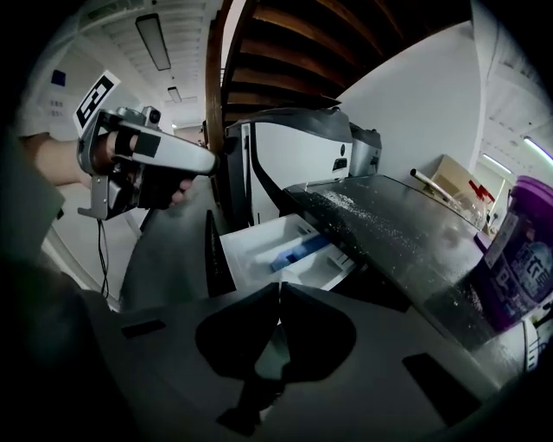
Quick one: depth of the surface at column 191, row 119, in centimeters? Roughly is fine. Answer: 318
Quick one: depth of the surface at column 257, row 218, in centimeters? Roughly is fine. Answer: 71
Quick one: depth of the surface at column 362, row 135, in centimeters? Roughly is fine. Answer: 78
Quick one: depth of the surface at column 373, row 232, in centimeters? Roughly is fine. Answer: 16
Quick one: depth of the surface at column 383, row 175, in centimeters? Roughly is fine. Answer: 47
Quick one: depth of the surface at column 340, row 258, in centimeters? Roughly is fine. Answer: 20
